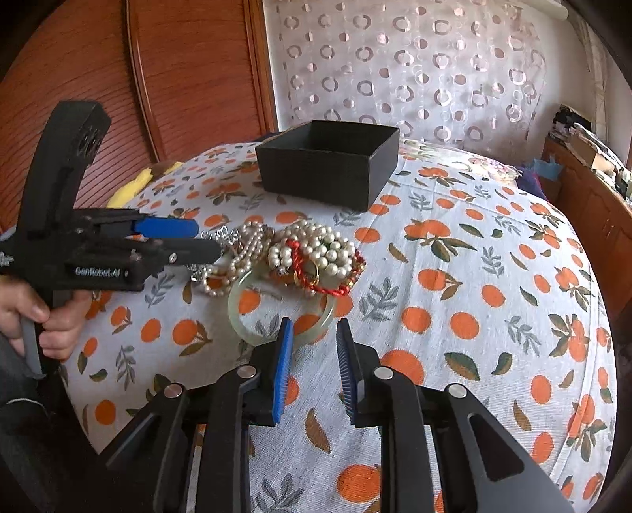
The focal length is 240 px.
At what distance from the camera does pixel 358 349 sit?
0.095 m

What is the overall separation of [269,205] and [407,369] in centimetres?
20.5

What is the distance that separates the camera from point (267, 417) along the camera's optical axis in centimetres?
6.5

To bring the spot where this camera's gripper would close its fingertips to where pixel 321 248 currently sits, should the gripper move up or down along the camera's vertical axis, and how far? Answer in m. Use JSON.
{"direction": "up", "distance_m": 0.049}

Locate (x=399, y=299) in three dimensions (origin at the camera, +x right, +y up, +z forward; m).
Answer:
(0.056, -0.022, 0.154)

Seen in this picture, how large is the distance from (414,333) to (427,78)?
2.085 m

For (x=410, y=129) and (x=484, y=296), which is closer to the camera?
(x=484, y=296)

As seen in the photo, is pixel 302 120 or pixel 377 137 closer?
pixel 377 137

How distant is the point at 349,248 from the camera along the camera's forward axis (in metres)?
0.174

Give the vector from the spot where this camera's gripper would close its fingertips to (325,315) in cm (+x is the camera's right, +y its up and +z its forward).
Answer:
(0.6, 0.6, 2.1)

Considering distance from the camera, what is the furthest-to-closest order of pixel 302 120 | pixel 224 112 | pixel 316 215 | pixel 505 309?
1. pixel 302 120
2. pixel 224 112
3. pixel 316 215
4. pixel 505 309

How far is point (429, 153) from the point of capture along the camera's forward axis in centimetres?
101.9

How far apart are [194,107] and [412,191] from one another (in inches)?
40.91

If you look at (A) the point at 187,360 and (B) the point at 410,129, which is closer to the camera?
(A) the point at 187,360

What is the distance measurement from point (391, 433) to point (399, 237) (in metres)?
0.168

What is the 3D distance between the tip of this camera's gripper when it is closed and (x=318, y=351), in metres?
0.013

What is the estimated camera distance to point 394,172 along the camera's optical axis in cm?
28.7

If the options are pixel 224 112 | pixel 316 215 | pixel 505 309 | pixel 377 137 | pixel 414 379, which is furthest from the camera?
pixel 224 112

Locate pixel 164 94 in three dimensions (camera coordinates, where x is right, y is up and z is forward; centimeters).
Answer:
(-59.1, 67.5, 63.7)

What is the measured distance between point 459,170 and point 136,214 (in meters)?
0.399

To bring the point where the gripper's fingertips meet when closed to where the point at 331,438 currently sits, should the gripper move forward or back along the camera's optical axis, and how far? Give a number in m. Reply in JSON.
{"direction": "back", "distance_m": 0.031}

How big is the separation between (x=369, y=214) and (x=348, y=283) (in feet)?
0.316

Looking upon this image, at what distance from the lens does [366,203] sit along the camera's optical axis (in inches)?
8.52

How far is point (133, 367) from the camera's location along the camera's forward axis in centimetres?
12.6

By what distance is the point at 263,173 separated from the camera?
0.253 meters

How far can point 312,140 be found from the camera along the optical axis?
0.312 m

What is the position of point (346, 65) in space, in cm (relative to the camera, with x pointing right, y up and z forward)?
(26.5, 167.8, 150.3)
